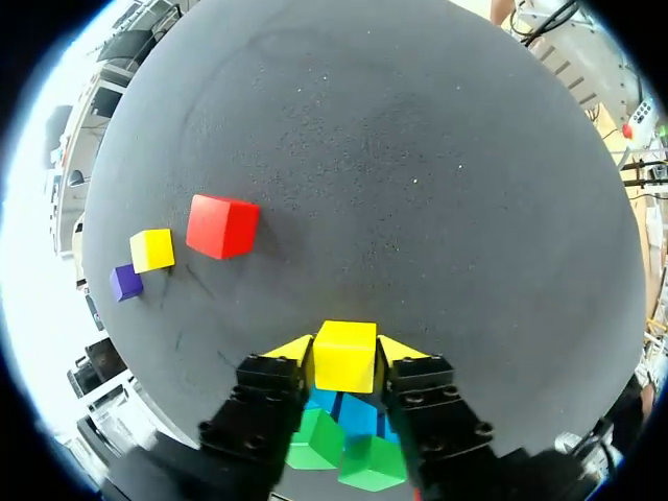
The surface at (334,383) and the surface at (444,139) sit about 0.145 metres from each other.
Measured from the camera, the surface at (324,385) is 0.098 metres away.
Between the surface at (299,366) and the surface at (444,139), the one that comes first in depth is the surface at (299,366).
